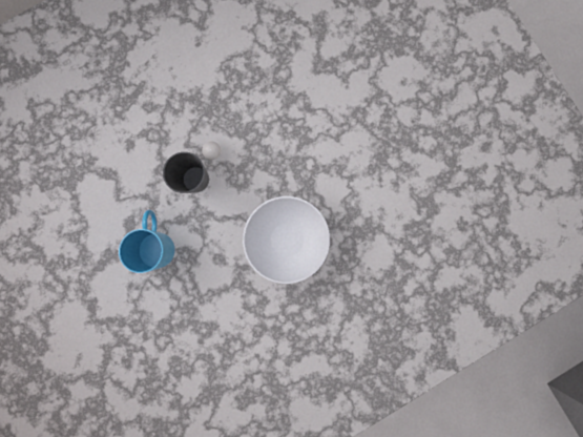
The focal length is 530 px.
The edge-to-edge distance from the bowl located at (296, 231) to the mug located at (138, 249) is 14.9 cm.
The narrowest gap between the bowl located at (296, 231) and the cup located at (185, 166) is 11.3 cm.
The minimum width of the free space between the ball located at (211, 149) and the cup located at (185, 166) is 1.9 cm.
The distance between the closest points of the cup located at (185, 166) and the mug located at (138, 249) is 6.7 cm.
